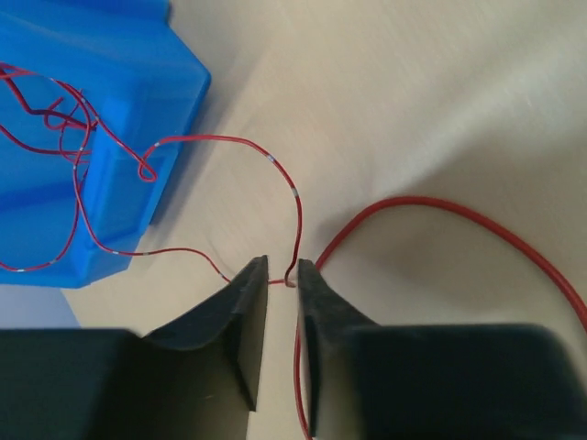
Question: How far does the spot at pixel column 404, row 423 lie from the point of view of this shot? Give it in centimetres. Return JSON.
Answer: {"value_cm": 2.9}

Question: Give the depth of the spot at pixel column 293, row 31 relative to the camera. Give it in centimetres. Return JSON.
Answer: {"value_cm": 14.3}

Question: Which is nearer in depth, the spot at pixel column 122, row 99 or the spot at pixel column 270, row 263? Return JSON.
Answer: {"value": "spot at pixel column 122, row 99"}

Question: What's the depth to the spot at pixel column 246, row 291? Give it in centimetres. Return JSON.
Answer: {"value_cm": 10.5}

